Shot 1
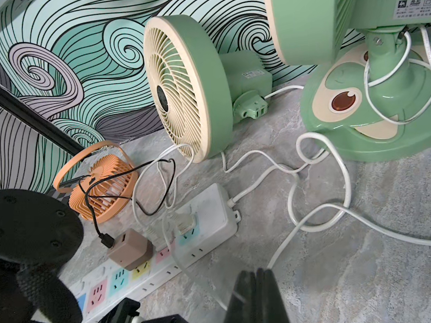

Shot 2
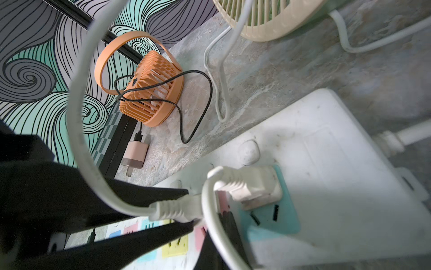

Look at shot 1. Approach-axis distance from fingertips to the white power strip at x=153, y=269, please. 0.179 m
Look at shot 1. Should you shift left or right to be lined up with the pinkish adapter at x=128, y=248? left
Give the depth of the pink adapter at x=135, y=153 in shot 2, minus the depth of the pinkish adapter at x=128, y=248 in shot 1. -0.055 m
